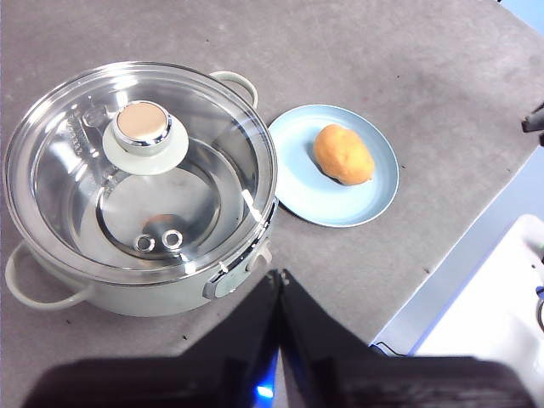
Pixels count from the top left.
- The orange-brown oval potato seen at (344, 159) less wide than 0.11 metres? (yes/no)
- Yes.
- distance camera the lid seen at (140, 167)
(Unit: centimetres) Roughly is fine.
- 33 centimetres.
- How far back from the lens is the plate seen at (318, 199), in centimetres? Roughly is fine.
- 53 centimetres.
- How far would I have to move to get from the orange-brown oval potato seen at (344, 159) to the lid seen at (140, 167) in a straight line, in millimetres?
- 281 millimetres.
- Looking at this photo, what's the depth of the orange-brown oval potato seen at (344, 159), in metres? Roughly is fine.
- 0.52 metres.
